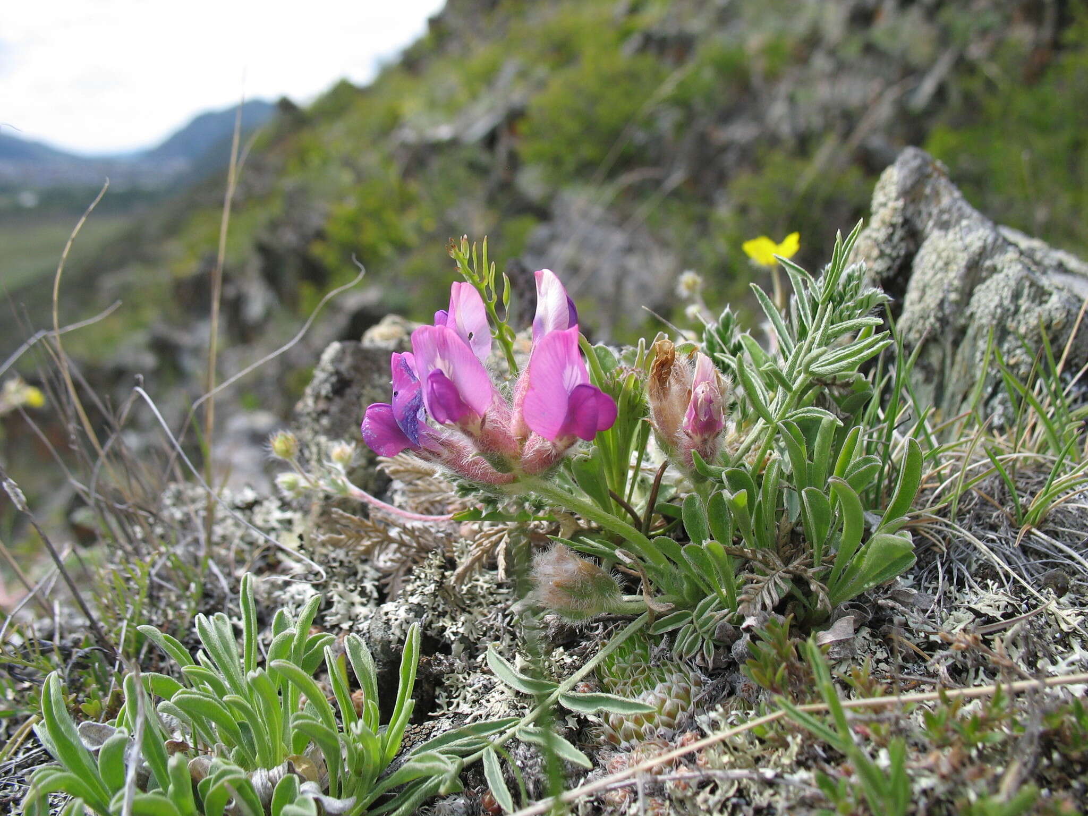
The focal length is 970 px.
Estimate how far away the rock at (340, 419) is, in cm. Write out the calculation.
Edges: (358, 342), (353, 483)
Actual size ≈ 4.0 cm
Size in pixels = √((358 − 353)² + (483 − 342)²) = 141 px
Distance from the camera = focal length × actual size ÷ size in pixels = 970 × 4.0 ÷ 141 = 27.5 cm
